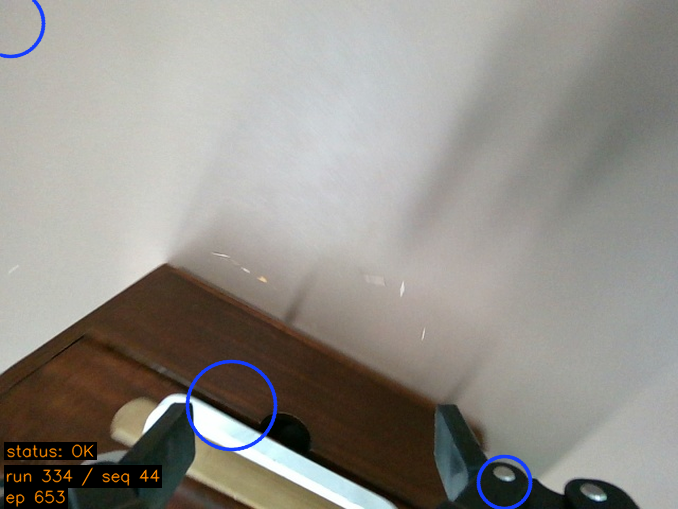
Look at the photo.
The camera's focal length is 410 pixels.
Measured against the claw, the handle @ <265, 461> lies left.
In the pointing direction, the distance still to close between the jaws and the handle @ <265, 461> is 0.064 meters.
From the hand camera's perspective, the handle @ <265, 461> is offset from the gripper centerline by 0.060 meters down.
